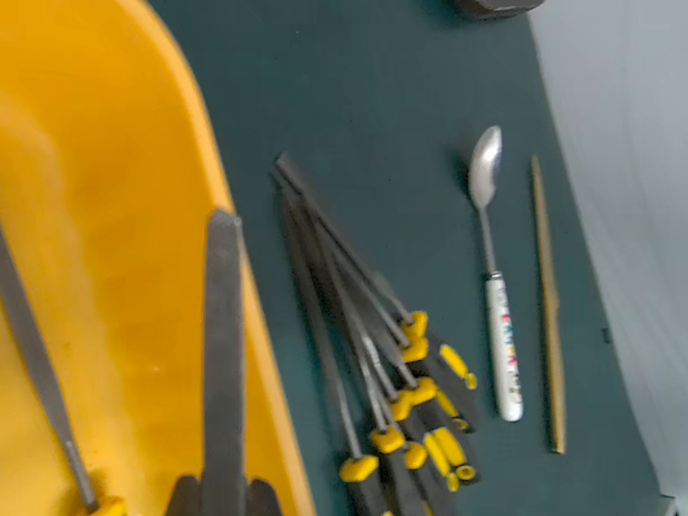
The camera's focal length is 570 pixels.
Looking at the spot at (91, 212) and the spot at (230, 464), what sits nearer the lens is the spot at (230, 464).
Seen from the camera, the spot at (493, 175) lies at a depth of 16.6 inches.
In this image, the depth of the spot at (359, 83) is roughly 13.0 inches.
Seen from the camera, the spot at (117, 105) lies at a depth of 5.8 inches.
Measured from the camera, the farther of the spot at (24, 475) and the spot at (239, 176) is the spot at (239, 176).
